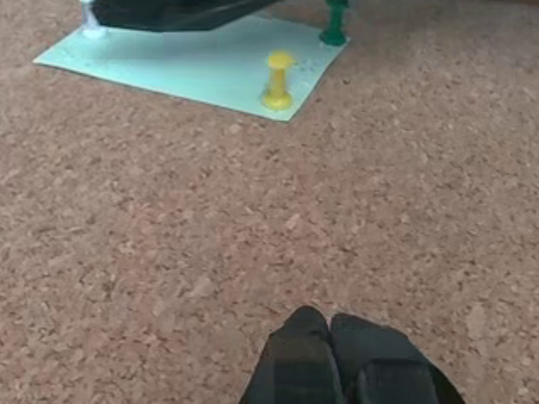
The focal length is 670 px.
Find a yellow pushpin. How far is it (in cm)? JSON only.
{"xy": [278, 99], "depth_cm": 16.6}
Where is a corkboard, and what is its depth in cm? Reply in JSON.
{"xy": [12, 275], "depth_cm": 12.3}
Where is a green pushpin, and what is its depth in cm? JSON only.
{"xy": [337, 4], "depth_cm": 18.8}
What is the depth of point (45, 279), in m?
0.122
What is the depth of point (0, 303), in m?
0.118
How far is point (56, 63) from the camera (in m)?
0.178
